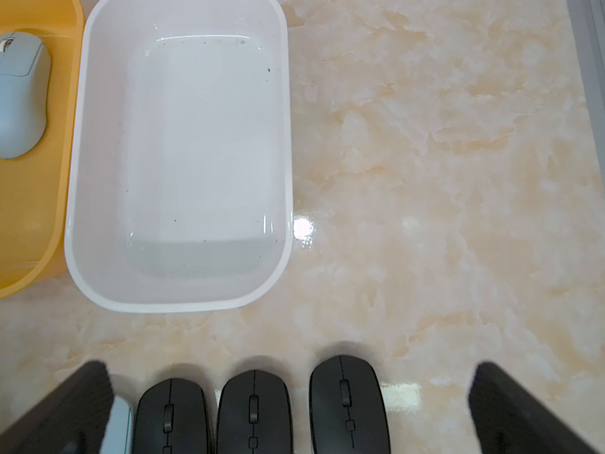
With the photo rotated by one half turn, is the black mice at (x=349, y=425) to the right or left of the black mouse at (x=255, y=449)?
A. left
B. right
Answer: A
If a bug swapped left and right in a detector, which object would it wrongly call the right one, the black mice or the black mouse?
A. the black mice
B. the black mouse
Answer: B
